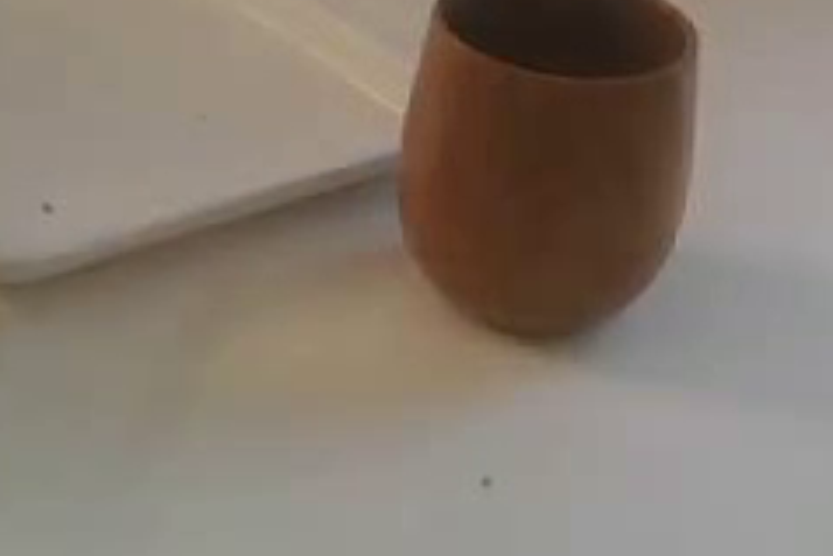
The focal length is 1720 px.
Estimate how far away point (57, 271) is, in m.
0.44
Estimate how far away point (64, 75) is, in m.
0.54
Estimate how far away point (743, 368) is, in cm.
44.5
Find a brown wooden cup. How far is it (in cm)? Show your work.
Position in the image: (547, 124)
Edge pixels: (403, 136), (688, 171)
Apparent span = √((688 − 403)² + (171 − 136)²) = 287 px
Physical span ≈ 7.1 cm
Distance = focal length × physical span / apparent span = 1720 × 7.1 / 287 = 42.6 cm
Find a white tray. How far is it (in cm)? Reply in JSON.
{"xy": [57, 82], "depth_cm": 53.3}
